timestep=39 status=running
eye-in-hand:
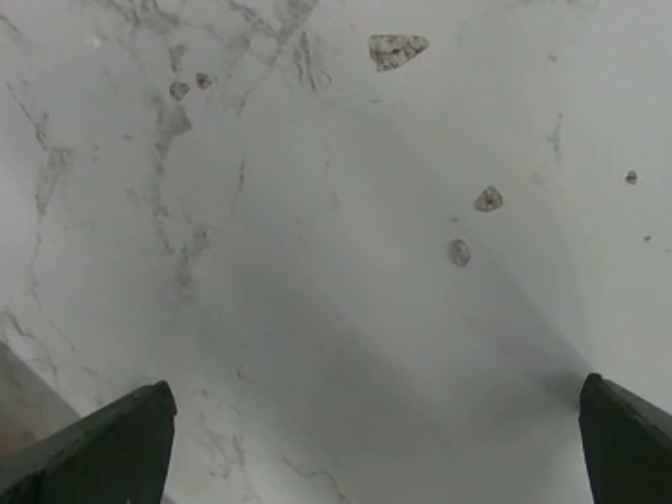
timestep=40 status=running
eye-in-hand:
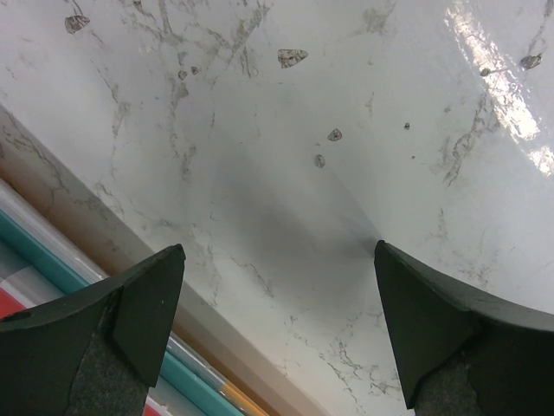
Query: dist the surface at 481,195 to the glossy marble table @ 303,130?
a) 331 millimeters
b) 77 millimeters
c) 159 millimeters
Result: b
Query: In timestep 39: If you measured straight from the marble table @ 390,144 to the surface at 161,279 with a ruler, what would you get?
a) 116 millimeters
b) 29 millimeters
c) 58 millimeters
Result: c
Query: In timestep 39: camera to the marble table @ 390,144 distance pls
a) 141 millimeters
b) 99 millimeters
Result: a
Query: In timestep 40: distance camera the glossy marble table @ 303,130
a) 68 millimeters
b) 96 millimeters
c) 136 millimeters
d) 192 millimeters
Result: c
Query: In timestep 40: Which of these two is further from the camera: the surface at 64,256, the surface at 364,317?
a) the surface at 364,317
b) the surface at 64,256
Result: a
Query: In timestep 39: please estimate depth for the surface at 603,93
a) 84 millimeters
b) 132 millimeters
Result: b
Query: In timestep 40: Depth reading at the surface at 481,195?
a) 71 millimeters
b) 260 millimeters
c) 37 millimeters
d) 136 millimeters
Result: d
